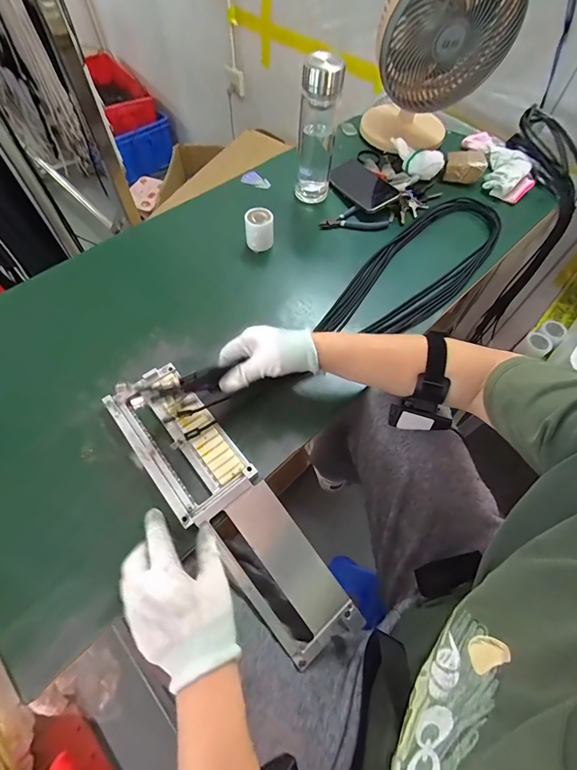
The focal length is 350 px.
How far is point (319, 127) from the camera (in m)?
0.595
